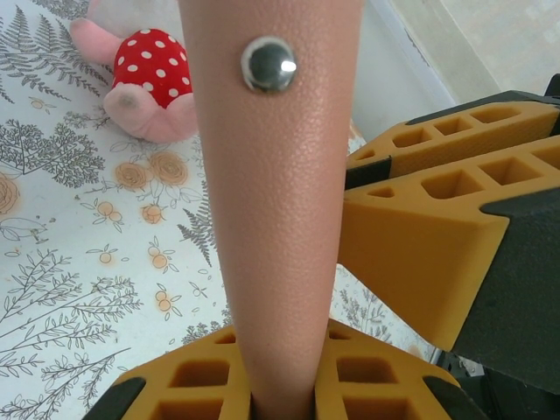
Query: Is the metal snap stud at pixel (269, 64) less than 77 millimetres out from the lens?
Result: Yes.
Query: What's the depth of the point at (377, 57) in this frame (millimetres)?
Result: 740 millimetres.
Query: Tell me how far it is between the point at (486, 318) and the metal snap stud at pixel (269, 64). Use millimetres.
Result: 69 millimetres.
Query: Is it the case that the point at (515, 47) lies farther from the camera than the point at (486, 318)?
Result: Yes.
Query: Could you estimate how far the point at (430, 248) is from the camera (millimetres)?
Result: 71 millimetres.
